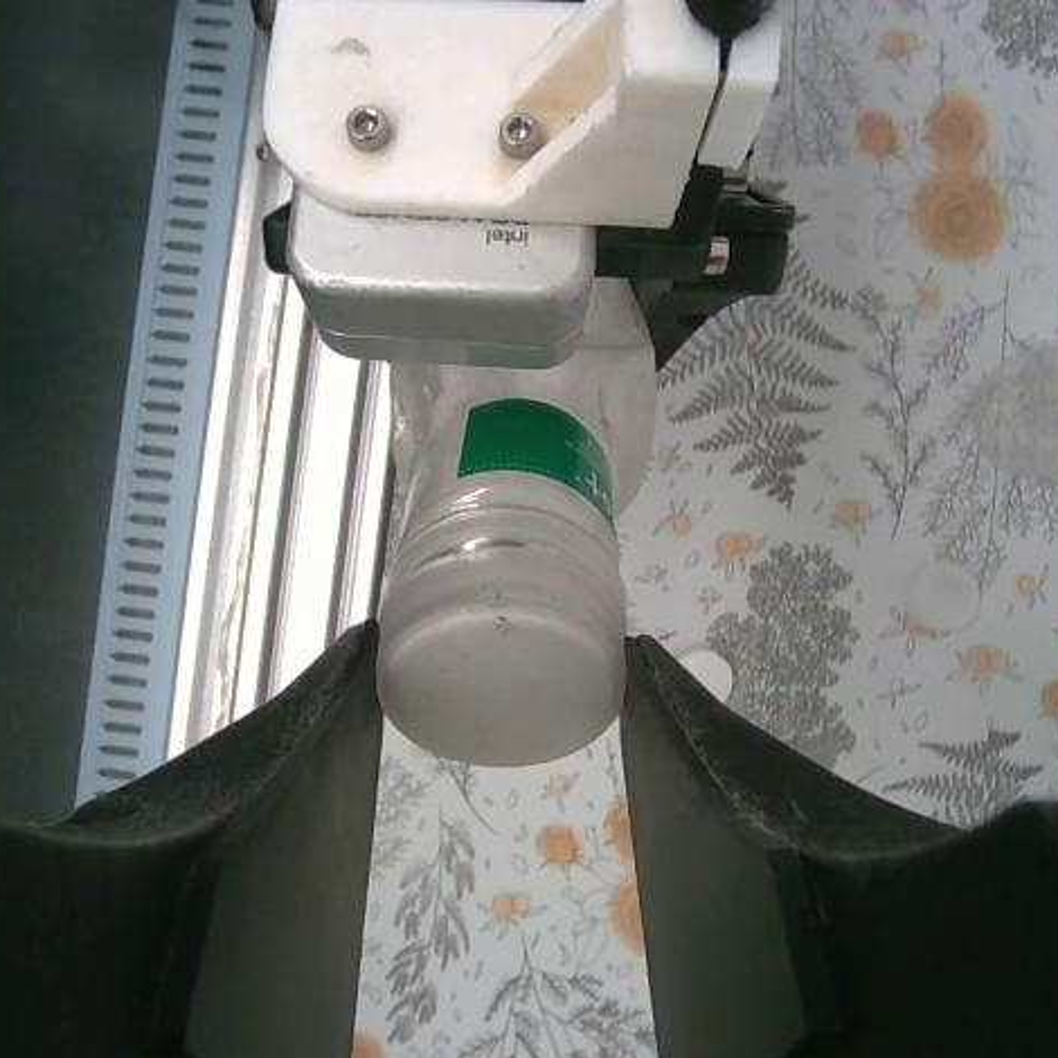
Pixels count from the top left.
If this photo were turned upside down, would the loose white cap @ [944, 590] show up to the left or right of the white bottle cap @ [494, 671]? left
Always grabbing the rightmost remaining item in view, which of the loose white cap @ [944, 590] or the white bottle cap @ [494, 671] gets picked second? the white bottle cap
Suppose a lens blur is added that grows stronger with distance from the camera. Which of the white bottle cap @ [494, 671] or the loose white cap @ [944, 590] would be less blurred? the white bottle cap
